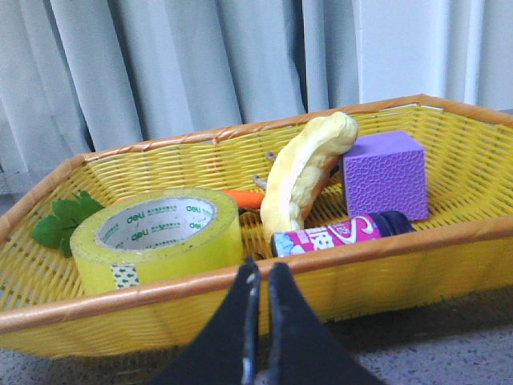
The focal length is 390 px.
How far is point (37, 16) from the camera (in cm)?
54.3
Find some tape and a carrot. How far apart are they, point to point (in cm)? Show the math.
Tape: at (157, 235), depth ≈ 31.0 cm
Carrot: at (243, 197), depth ≈ 35.2 cm
Difference in the image plane ≈ 7.2 cm
Depth difference = 35.2 − 31.0 = 4.2 cm
Total distance = √(difference in the image plane² + depth difference²) = √(7.2² + 4.2²) = 8.3 cm
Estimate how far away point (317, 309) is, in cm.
21.0
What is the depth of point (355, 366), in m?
0.07
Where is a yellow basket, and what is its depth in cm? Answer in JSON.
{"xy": [336, 277], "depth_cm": 18.6}
